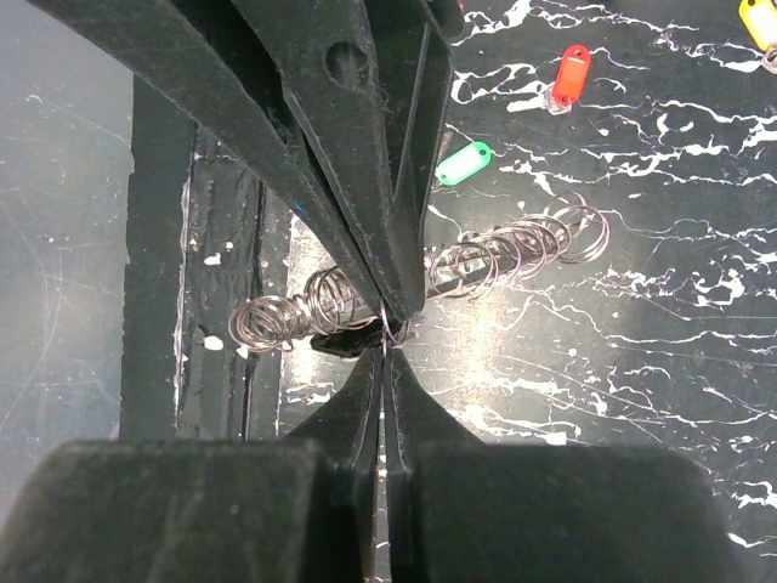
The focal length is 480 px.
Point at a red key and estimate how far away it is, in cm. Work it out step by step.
Pixel: (568, 75)
Endpoints: (562, 105), (581, 45)
Span in the image = √((581 - 562)² + (105 - 45)²) = 63 px
Physical span ≈ 5.1 cm
Depth = focal length · physical span / span in the image = 480 · 5.1 / 63 = 38.9 cm
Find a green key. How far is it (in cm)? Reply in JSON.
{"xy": [464, 163], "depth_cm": 40.2}
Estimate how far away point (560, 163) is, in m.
0.402
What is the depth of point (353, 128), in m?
0.099
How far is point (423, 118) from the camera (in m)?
0.130
